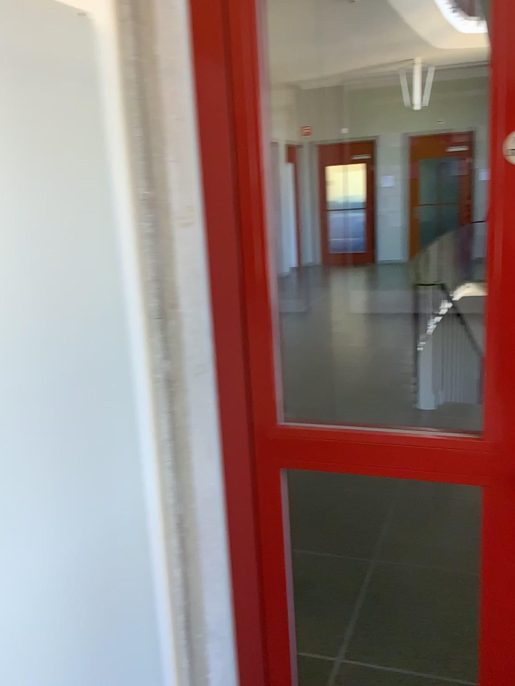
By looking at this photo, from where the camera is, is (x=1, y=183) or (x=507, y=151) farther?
(x=507, y=151)

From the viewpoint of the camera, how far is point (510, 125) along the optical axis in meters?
1.15

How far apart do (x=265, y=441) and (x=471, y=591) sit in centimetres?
165

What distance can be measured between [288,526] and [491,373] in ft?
1.95

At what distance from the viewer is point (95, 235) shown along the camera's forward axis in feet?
4.19

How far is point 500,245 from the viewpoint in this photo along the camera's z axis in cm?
121

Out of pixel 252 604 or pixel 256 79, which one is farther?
pixel 252 604

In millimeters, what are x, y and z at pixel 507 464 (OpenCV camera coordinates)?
(467, 227, 1302)

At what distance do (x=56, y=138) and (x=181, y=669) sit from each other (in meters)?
1.17

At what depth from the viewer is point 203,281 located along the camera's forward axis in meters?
1.40

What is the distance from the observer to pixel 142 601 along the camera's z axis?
1.46m

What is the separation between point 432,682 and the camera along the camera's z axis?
7.32ft

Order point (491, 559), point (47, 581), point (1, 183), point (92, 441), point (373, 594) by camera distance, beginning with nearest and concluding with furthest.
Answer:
point (1, 183) < point (47, 581) < point (92, 441) < point (491, 559) < point (373, 594)

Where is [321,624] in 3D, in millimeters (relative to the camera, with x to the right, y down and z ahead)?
(235, 1036, 2555)

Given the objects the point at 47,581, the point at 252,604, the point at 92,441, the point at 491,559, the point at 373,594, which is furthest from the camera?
the point at 373,594

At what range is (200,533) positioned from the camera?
4.90 feet

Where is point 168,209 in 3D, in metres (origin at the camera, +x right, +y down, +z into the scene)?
(-0.18, -0.26, 1.37)

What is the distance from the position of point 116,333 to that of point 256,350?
290 millimetres

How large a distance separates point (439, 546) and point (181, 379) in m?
2.07

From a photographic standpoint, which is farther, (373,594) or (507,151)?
(373,594)

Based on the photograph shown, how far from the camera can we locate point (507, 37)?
3.79 feet

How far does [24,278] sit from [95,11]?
1.89 ft

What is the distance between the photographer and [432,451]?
136cm
